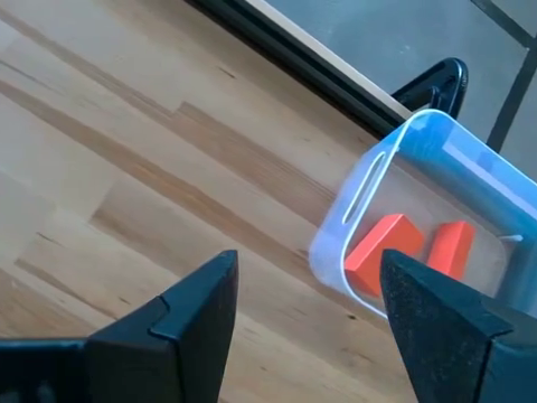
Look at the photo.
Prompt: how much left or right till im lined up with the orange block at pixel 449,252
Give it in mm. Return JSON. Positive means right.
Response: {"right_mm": 130}

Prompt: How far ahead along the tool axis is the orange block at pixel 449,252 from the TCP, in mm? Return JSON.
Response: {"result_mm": 171}

